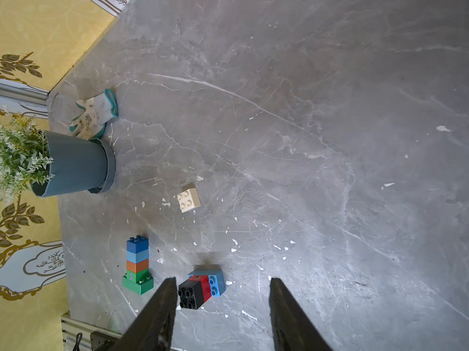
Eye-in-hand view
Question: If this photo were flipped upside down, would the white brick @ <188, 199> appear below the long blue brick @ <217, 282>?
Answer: yes

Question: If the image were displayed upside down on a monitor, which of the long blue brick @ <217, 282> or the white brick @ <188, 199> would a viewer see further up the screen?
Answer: the long blue brick

